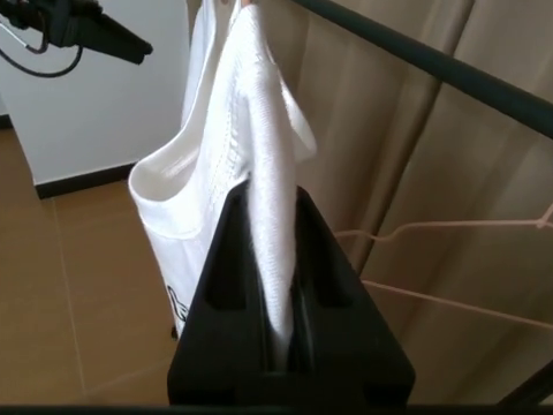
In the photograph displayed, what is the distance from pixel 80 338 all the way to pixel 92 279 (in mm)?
244

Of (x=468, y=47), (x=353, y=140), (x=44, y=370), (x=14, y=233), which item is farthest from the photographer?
(x=14, y=233)

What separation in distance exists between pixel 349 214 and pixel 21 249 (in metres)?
1.310

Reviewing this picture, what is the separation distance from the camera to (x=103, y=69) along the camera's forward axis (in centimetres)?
142.7

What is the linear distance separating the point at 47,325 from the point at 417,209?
122.6cm

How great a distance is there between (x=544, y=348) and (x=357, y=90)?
55.0 centimetres

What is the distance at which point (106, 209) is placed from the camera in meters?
1.642

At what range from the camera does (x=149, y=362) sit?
1189mm

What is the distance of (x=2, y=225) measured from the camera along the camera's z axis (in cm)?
146.9

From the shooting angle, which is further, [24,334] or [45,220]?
[45,220]

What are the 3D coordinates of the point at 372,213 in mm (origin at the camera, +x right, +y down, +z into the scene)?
(217, 14, 873)

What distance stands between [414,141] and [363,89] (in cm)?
14.6

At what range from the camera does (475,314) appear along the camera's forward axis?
2.415 feet

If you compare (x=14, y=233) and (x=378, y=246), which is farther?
(x=14, y=233)

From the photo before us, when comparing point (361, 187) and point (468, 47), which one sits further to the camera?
point (361, 187)

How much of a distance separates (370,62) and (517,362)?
598mm

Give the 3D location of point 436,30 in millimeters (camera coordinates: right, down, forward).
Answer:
(248, -277, 602)

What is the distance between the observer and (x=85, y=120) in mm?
1512

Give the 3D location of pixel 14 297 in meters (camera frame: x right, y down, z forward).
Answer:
(-0.953, 0.330, 1.248)

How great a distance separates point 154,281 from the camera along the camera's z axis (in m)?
1.411

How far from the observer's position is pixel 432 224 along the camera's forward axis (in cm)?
73.1

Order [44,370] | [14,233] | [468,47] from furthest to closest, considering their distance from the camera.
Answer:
[14,233] → [44,370] → [468,47]

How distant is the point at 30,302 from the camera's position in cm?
124.9
